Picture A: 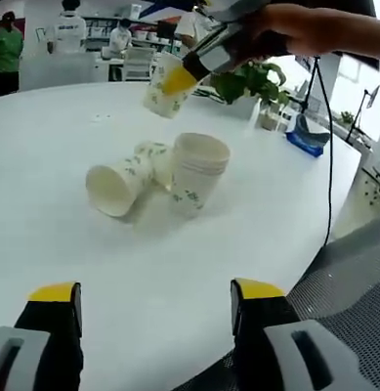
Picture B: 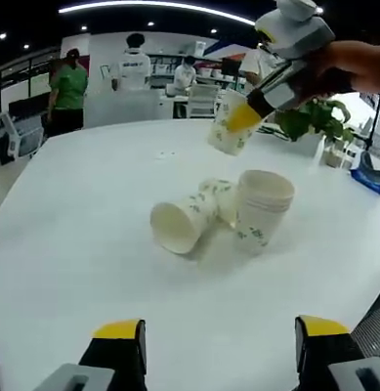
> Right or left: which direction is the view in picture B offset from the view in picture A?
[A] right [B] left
[B]
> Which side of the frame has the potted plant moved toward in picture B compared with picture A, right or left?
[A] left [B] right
[B]
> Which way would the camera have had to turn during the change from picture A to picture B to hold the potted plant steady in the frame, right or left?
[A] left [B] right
[B]
